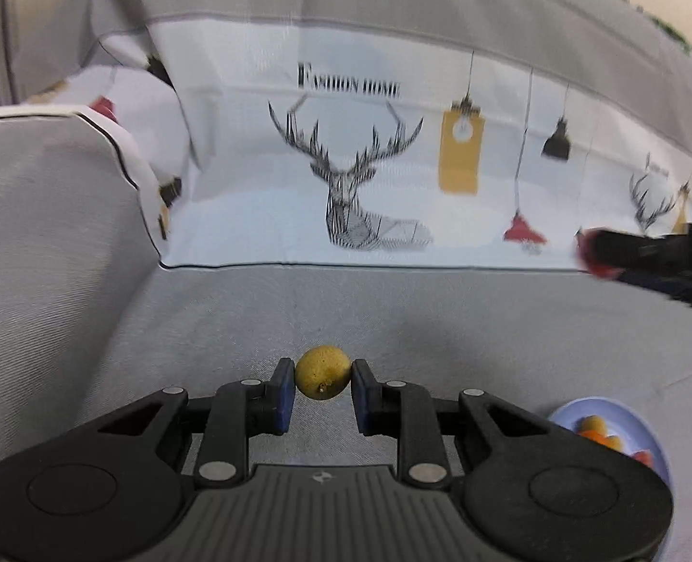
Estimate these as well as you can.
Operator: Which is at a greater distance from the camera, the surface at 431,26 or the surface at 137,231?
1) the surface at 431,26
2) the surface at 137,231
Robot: 1) the surface at 431,26
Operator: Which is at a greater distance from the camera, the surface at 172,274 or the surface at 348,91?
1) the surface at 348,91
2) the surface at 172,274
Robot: 1) the surface at 348,91
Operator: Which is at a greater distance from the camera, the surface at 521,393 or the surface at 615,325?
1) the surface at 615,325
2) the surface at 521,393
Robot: 1) the surface at 615,325
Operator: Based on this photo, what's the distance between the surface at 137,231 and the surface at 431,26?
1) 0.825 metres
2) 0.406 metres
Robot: 2) 0.406 metres
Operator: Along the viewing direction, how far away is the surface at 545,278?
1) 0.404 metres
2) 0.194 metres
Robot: 1) 0.404 metres
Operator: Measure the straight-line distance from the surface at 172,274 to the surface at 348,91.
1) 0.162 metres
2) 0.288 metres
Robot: 2) 0.288 metres
